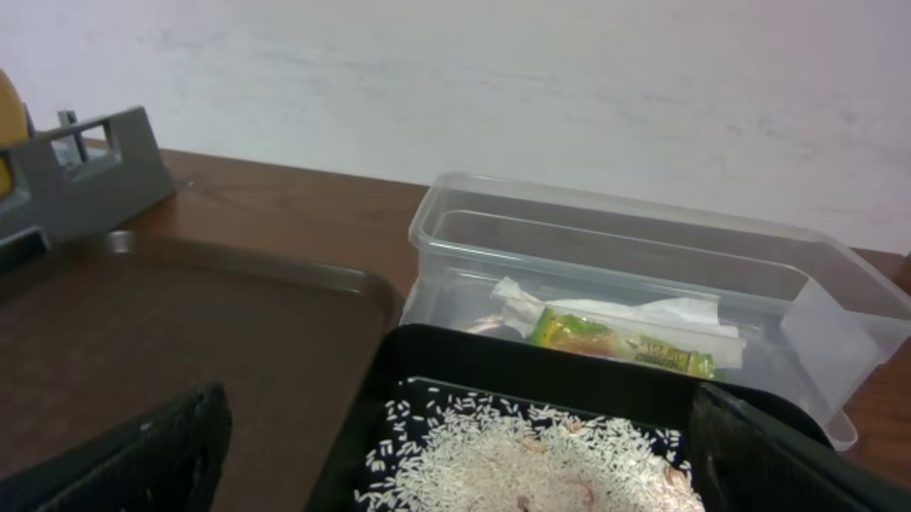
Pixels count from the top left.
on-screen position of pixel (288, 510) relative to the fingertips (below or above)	Below
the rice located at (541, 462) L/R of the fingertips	Right
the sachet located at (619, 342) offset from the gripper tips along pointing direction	8.4 inches
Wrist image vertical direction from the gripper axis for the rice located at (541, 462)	Down
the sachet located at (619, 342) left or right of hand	Right
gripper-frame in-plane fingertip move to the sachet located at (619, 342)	4.9 inches right / 5.1 inches down
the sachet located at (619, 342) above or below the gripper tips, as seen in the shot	Above
